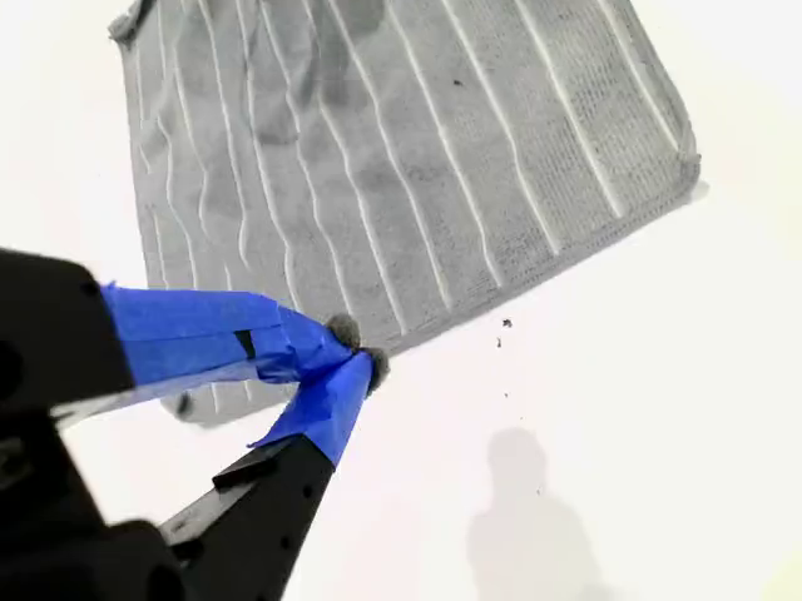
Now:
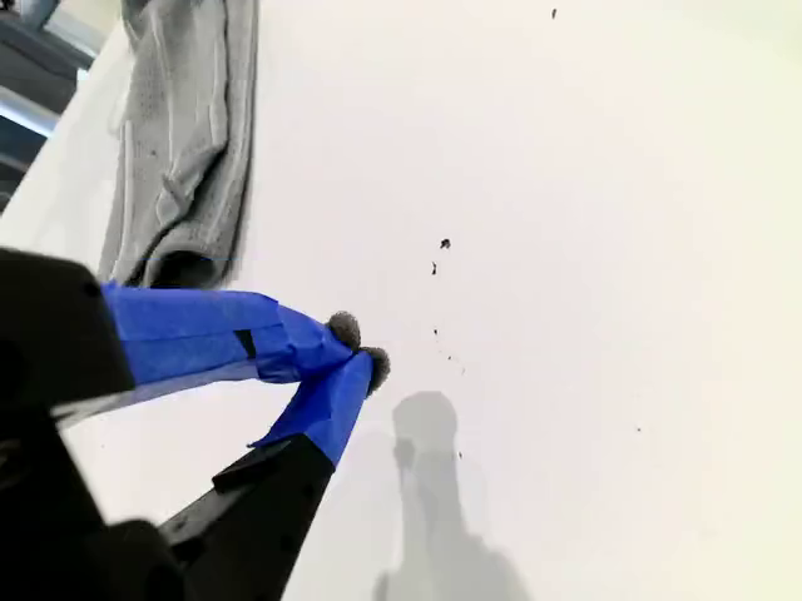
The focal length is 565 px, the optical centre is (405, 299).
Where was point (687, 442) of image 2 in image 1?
[706, 503]
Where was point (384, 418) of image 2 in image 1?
[469, 454]
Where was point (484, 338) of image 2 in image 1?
[554, 407]
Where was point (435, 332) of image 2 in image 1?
[510, 394]
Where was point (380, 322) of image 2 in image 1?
[458, 377]
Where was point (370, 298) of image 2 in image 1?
[447, 354]
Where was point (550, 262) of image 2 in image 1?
[608, 357]
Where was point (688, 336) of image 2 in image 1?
[711, 432]
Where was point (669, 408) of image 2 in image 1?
[695, 479]
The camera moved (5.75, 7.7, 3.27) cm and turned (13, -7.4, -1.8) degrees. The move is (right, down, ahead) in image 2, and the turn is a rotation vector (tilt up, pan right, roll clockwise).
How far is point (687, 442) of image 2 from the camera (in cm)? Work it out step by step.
Match in image 1: (706, 503)
Lens distortion: small
Corrected for the turn = (706, 503) rotated by (-13, 7.4, 1.8) degrees = (845, 705)
Shift in y = 705 - 442 = 263 px
Pixels from centre = 705 - 299 = 406 px
Depth = (focal length * move down - pixels from centre * move ahead) / shift = (565 * 7.7 - 406 * 3.27) / 263 = (4350.5 - 1327.62) / 263 = 3022.88 / 263 = 11.5 cm
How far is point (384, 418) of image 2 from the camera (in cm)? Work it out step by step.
Match in image 1: (469, 454)
Lens distortion: small
Corrected for the turn = (469, 454) rotated by (-13, 7.4, 1.8) degrees = (547, 613)
Shift in y = 613 - 418 = 195 px
Pixels from centre = 613 - 299 = 314 px
Depth = (focal length * move down - pixels from centre * move ahead) / shift = (565 * 7.7 - 314 * 3.27) / 195 = (4350.5 - 1026.78) / 195 = 3323.72 / 195 = 17.0 cm
